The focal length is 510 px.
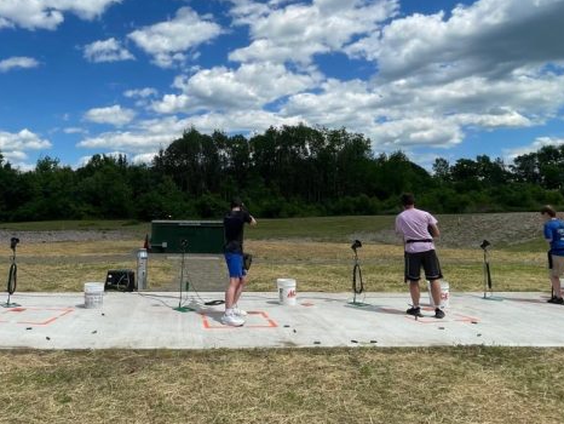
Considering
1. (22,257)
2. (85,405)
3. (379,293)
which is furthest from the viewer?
(22,257)

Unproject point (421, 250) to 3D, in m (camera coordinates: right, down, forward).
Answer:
(2.06, 0.53, 8.52)

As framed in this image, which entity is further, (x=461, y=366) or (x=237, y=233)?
(x=237, y=233)

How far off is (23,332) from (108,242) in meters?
26.3

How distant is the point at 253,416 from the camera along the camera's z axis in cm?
433

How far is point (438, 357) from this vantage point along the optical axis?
636 centimetres

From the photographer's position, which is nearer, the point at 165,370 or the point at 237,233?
the point at 165,370

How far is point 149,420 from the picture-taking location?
4.10 m

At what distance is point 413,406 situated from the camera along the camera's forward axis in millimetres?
4788

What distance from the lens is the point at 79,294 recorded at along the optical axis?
32.7 ft

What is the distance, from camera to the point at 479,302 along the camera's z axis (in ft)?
35.2

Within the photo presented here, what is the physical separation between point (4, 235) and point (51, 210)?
34.0 metres

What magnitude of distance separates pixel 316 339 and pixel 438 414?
243 centimetres

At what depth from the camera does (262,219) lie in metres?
63.4

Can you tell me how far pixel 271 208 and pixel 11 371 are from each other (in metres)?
70.5

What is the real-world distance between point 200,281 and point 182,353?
7.08m

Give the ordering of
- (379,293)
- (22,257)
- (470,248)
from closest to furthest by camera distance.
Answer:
(379,293), (22,257), (470,248)

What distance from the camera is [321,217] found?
6611cm

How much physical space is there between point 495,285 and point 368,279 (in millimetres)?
2990

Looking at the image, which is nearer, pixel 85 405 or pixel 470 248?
pixel 85 405

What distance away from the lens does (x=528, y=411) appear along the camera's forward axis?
15.9ft

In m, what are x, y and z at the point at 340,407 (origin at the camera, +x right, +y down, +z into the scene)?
(0.42, 1.58, 4.64)

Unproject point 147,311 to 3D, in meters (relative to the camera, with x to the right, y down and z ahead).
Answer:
(-2.29, 1.64, 8.48)
